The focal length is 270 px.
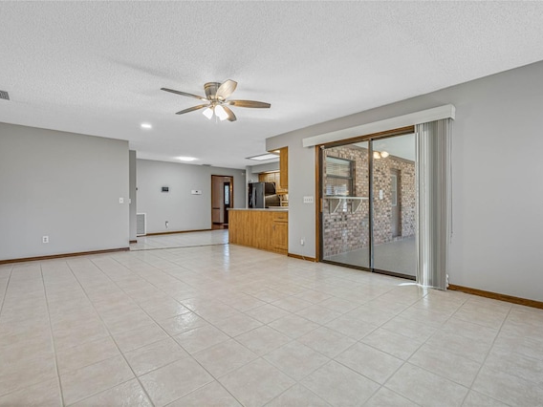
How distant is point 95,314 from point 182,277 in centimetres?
131

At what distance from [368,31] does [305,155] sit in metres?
2.94

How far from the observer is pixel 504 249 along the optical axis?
112 inches

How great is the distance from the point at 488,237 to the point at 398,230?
1.76m

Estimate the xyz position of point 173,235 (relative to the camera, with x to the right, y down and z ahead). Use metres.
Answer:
(-3.14, 1.03, 8.74)

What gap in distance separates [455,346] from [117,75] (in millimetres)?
3952

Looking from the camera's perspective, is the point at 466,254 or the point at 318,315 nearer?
the point at 318,315

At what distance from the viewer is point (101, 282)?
3.57m

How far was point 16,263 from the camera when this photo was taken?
15.4 feet

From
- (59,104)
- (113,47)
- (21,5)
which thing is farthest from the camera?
(59,104)

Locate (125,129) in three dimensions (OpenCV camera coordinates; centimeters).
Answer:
(-272, -138, 509)

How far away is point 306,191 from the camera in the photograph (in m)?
5.04

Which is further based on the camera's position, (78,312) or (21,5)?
(78,312)

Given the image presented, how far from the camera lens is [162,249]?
6016 millimetres

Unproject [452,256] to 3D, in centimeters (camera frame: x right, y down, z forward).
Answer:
(213, 63, 320)

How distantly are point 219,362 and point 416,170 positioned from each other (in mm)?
3119

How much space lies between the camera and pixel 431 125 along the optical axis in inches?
131

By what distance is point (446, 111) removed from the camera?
10.3 ft

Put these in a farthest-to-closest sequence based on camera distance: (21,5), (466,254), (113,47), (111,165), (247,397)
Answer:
1. (111,165)
2. (466,254)
3. (113,47)
4. (21,5)
5. (247,397)

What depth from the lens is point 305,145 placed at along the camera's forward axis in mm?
4967

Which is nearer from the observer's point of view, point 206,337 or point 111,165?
point 206,337

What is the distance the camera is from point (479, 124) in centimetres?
301

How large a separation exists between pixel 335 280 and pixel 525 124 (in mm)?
2664
